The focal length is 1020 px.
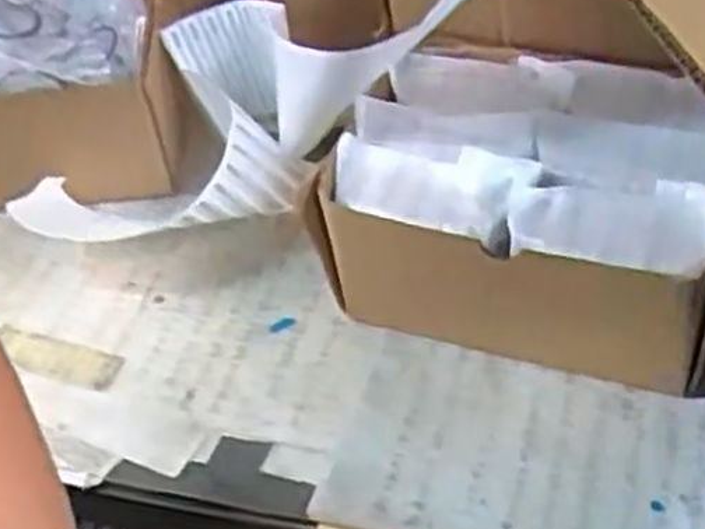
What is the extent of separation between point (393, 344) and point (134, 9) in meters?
0.272

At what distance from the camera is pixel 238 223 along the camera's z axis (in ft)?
2.098

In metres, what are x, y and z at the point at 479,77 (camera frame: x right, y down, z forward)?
(0.073, -0.108, 0.582)

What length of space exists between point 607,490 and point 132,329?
0.284 meters

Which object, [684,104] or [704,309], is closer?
[704,309]

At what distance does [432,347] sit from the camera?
562 millimetres

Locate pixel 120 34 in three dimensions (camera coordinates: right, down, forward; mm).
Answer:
(-147, -146, 653)

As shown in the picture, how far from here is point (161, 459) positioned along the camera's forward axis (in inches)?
20.92

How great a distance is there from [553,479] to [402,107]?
0.221 metres

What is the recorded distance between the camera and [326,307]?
585 millimetres

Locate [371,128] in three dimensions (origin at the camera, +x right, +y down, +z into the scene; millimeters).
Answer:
(11, -76, 564)

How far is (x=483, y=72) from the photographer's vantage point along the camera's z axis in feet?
1.917

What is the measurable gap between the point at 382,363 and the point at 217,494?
0.369ft

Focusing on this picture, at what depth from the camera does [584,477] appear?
0.493 m

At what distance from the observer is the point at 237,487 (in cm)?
51.5

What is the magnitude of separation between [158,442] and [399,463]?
0.126m

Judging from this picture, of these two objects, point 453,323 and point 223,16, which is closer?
point 453,323

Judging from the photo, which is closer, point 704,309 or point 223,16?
point 704,309

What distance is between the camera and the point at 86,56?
0.606 meters

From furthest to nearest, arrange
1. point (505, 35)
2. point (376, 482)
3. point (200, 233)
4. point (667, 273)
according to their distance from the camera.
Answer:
1. point (200, 233)
2. point (505, 35)
3. point (376, 482)
4. point (667, 273)

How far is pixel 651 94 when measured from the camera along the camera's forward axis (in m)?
0.550

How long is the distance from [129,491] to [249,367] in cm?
9.1

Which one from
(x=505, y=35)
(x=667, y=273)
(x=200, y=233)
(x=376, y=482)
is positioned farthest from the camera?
(x=200, y=233)
